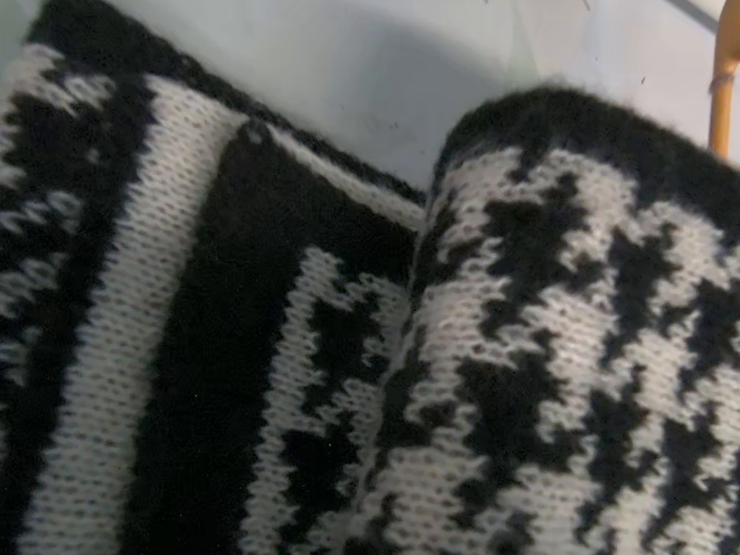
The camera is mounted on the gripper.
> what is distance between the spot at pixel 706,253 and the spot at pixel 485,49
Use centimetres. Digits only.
10.6
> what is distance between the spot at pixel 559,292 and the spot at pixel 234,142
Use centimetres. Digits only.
7.5
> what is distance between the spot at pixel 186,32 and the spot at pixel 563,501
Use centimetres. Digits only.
13.1
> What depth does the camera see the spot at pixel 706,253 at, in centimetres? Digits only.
9.4
